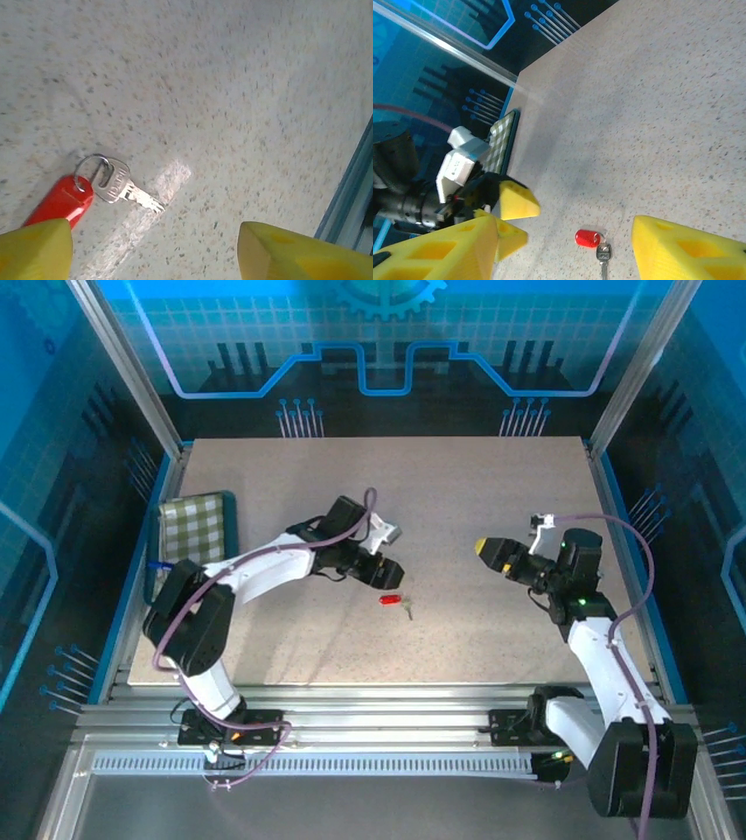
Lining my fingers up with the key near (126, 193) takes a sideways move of 1.7 cm to the left.
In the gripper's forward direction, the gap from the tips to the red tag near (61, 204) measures 6.4 cm.
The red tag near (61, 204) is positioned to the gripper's left.
